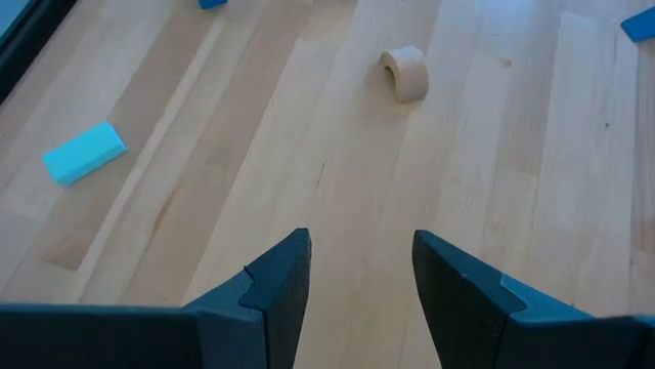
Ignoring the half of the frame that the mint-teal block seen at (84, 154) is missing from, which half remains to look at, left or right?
left

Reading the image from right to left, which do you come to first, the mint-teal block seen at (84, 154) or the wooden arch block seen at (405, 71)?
the wooden arch block

